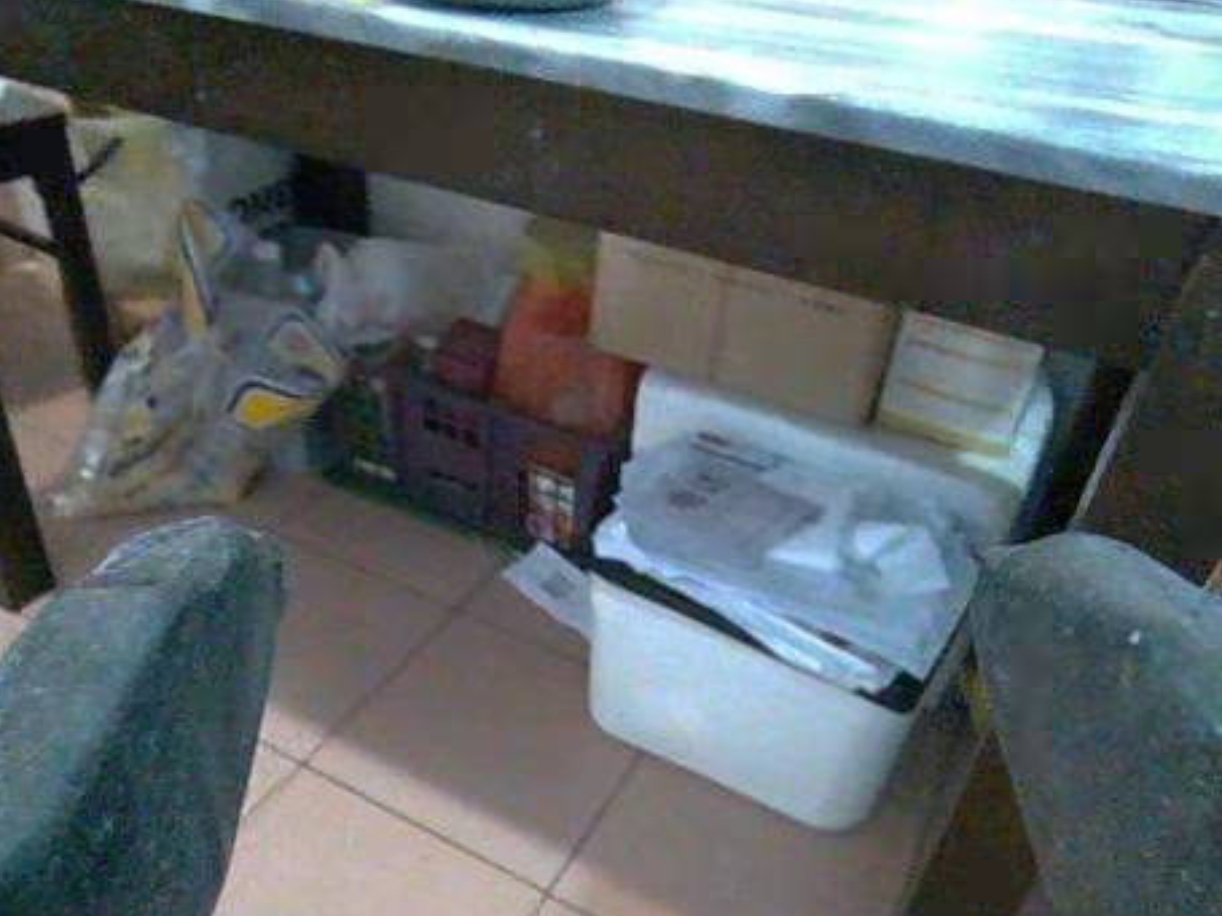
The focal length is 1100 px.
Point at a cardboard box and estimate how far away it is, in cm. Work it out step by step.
Location: (780, 342)
Edge pixels: (596, 294), (882, 370)
Size in pixels = √((882 − 596)² + (370 − 294)²) = 296 px
Physical size ≈ 28.0 cm
Distance from the camera = focal length × physical size ÷ size in pixels = 1100 × 28.0 ÷ 296 = 104.1 cm
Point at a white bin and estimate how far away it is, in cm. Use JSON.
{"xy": [683, 691], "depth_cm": 95.5}
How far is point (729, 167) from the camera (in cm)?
51.1
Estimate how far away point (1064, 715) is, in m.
0.09
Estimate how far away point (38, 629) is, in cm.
7.3
